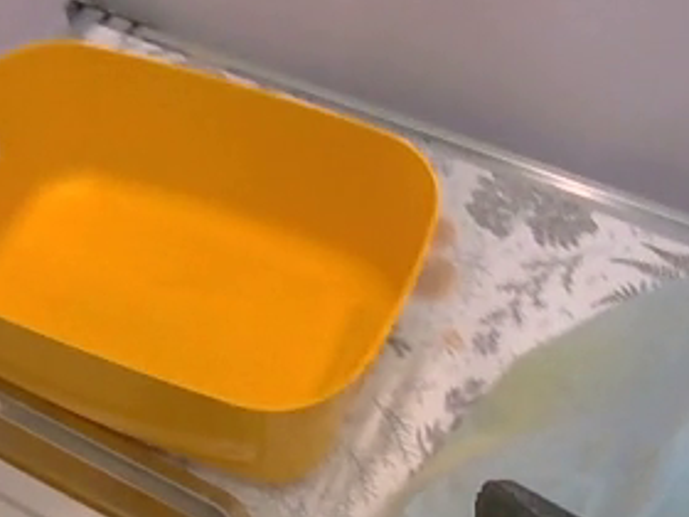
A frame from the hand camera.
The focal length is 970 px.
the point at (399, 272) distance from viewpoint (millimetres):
622
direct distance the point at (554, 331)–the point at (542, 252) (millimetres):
66
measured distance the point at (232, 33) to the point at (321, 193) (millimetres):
256
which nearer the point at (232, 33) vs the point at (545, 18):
point at (545, 18)
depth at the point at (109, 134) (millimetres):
678
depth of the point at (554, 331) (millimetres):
652
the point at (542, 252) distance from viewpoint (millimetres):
695
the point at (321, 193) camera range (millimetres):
643
